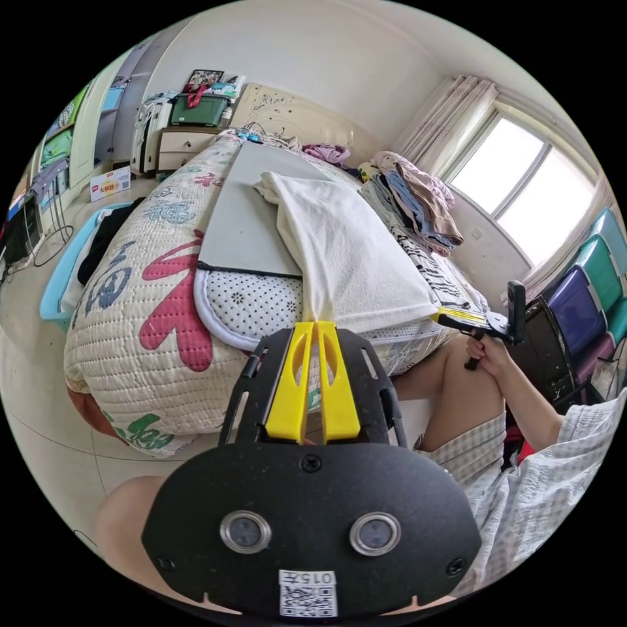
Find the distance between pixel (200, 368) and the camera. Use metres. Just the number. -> 0.131
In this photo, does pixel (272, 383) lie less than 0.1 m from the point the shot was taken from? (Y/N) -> Y.
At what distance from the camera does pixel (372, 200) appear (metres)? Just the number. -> 0.743
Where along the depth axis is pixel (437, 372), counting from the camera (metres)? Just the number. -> 0.449
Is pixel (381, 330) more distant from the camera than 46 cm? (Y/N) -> N.
